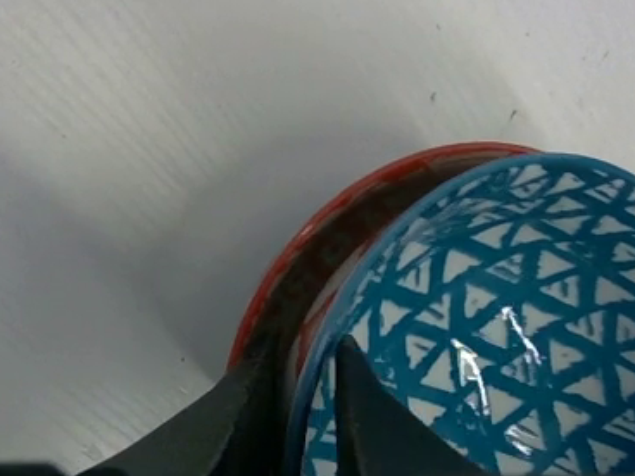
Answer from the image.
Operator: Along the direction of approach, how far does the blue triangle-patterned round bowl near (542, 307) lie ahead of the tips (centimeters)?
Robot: 2.9 centimeters in the pointing direction.
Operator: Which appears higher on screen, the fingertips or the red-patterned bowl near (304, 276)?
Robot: The red-patterned bowl near (304, 276) is higher in the 2D image.
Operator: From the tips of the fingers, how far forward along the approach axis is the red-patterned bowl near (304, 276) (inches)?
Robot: I'd say 0.9 inches.
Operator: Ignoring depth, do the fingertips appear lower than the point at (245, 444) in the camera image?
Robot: No.
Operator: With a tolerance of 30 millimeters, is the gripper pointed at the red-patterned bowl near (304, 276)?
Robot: Yes
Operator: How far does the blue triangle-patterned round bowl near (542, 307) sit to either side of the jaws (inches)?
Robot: Close to 2.4 inches to the right.
